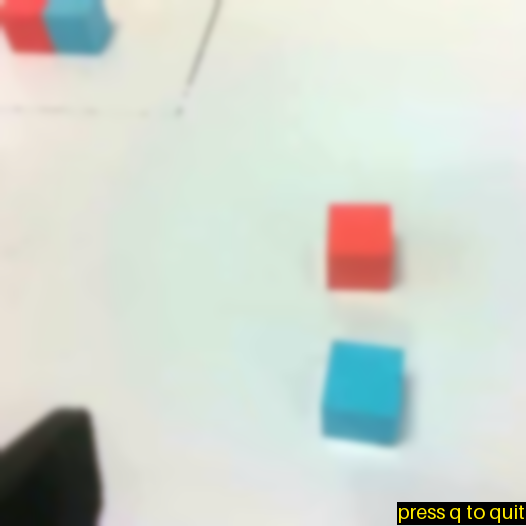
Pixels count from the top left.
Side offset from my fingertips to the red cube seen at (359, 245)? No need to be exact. 0.03 meters to the right
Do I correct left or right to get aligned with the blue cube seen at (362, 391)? right
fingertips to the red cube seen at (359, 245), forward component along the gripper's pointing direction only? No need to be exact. approximately 0.27 meters
